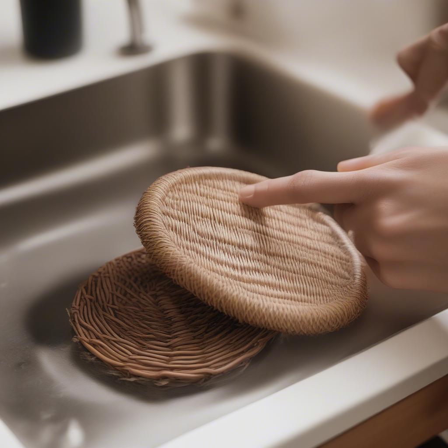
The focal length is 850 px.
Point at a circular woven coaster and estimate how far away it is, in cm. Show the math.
Location: (250, 253)
Edges: (140, 201), (364, 306)
Span in the image = √((364 - 140)² + (306 - 201)²) = 247 px
Actual span ≈ 14.5 cm
Distance = focal length · actual span / span in the image = 850 · 14.5 / 247 = 49.9 cm
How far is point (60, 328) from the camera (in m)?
0.555
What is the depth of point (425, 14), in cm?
63.2
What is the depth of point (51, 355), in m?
0.536
